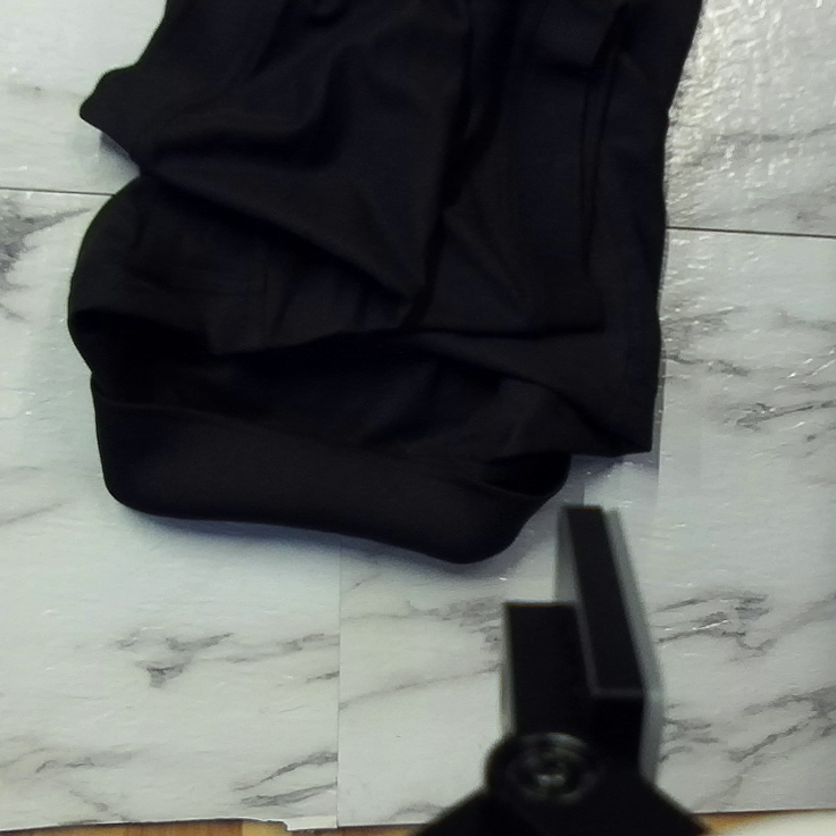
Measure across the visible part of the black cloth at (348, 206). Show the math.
Real size ~ 22.8 cm
Edge pixels: (137, 178), (661, 248)
Size in pixels = sqrt((661 - 137)**2 + (248 - 178)**2) = 529 px
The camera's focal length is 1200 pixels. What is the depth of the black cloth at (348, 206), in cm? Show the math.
Depth = focal length * real size / size in pixels = 1200 * 22.8 / 529 = 51.7 cm
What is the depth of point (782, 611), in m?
0.580
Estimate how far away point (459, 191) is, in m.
0.515
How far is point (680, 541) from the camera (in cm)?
56.7
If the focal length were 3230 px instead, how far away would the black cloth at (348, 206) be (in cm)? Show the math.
Depth = focal length * real size / size in pixels = 3230 * 22.8 / 529 = 139.2 cm
